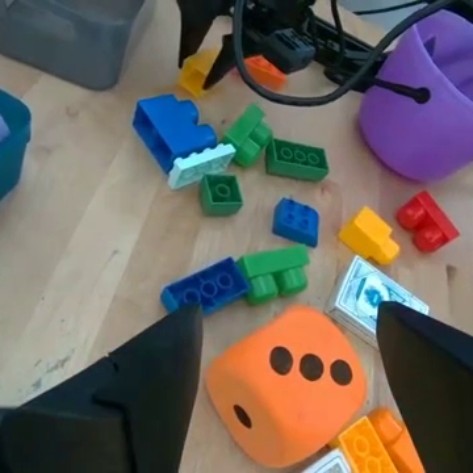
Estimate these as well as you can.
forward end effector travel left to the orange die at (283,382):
11.7 centimetres
